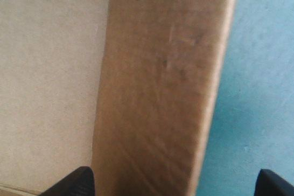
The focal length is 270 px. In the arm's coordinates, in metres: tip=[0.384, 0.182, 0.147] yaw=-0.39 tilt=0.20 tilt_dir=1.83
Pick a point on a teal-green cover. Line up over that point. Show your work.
Teal-green cover: at (280, 81)
Where the gripper would land: (184, 143)
Error right in the picture ~ 0.060 m
Error up in the picture ~ 0.045 m
Picture right, in the arm's axes = (cos(yaw), sin(yaw)) = (cos(-0.39), sin(-0.39)) = (0.925, -0.380)
Picture up, in the arm's axes = (-sin(yaw), cos(yaw)) = (0.380, 0.925)
Move = error right * picture right + error up * picture up = 0.060 * (0.925, -0.380) + 0.045 * (0.380, 0.925) = (0.073, 0.019) m
New position = tip + move = (0.384, 0.182) + (0.073, 0.019) = (0.457, 0.201) m
Length of the move = sqrt(0.073**2 + 0.019**2) = 0.075 m
Lined up to begin with (within 0.02 m)? 0.075 >= 0.02, so no
